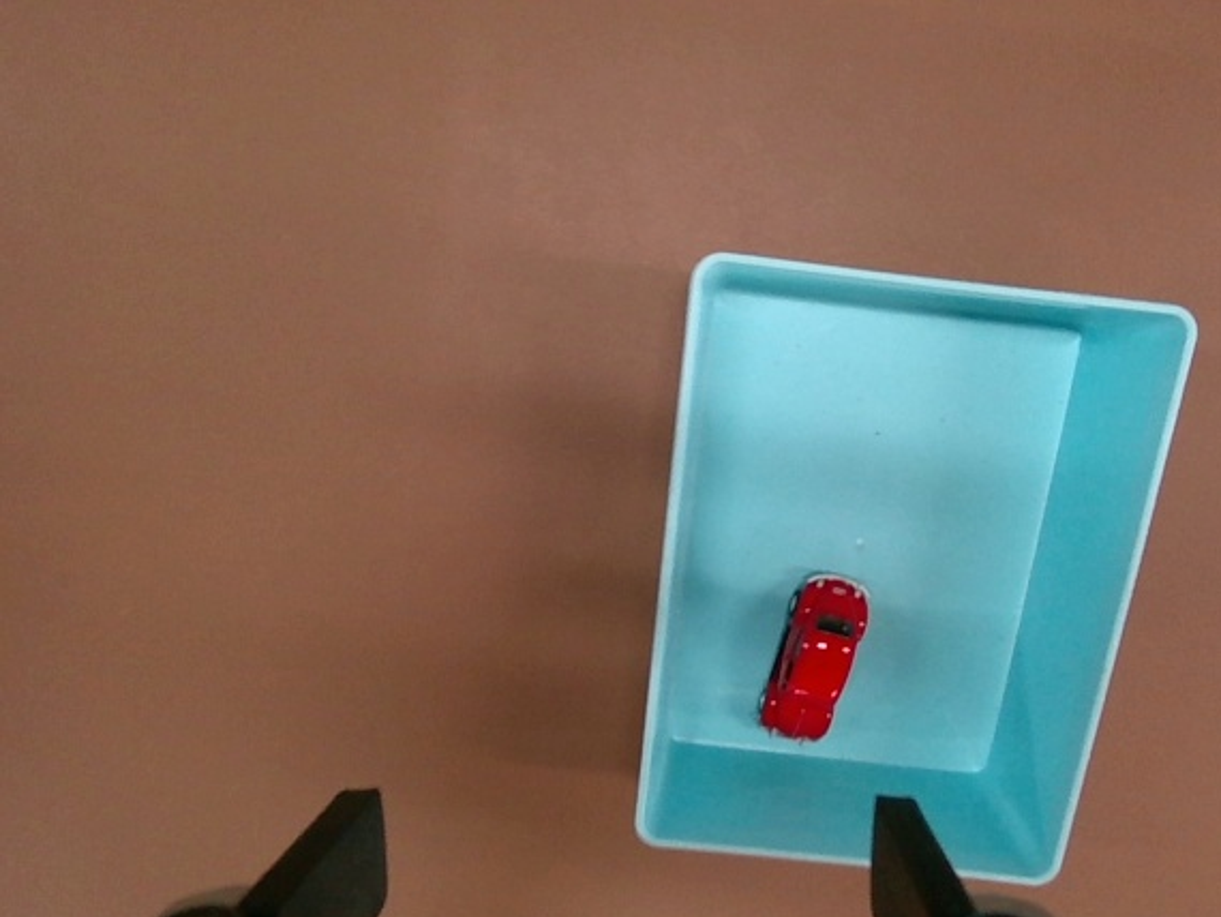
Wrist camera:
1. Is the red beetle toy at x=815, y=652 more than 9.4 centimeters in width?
no
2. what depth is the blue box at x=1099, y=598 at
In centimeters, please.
43.9
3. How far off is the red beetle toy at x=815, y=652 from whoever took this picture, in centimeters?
48.2
